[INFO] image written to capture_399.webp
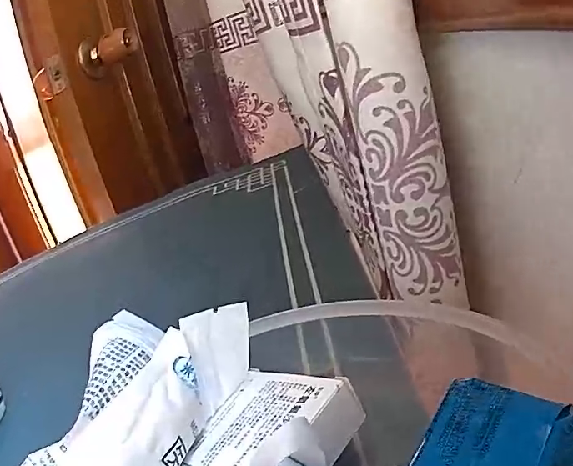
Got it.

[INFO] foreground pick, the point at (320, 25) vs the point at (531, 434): point at (531, 434)
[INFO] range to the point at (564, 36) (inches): 4.5
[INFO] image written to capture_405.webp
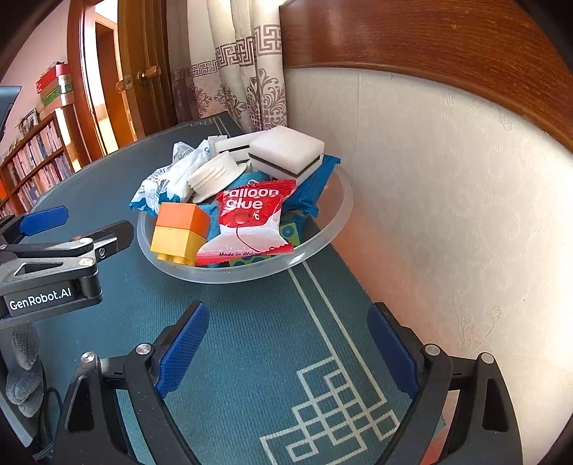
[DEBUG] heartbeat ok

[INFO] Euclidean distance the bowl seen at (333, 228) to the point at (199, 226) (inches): 4.0
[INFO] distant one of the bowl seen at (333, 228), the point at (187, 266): bowl seen at (333, 228)
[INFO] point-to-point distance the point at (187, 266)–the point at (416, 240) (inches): 7.0
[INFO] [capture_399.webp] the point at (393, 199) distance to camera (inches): 8.8
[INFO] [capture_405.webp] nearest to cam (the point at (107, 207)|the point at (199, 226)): point at (199, 226)
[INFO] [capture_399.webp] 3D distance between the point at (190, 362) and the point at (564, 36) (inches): 6.4
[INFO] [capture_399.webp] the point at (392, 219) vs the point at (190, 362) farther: point at (392, 219)
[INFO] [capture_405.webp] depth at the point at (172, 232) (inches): 5.5
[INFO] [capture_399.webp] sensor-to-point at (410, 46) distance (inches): 7.9
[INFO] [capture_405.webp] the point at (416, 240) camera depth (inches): 6.2
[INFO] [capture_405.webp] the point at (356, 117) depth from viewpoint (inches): 7.0
